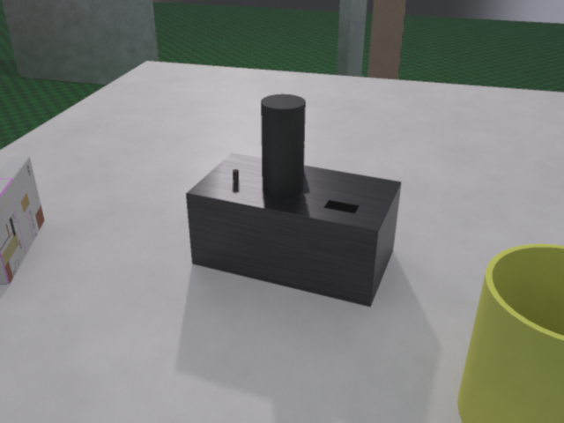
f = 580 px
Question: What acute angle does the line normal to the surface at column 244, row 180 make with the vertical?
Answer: 0°

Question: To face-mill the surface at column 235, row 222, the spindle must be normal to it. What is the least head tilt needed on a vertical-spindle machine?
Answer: 90°

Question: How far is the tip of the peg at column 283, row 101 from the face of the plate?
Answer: 6 cm

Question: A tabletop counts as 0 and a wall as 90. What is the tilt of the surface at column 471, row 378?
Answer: 90°

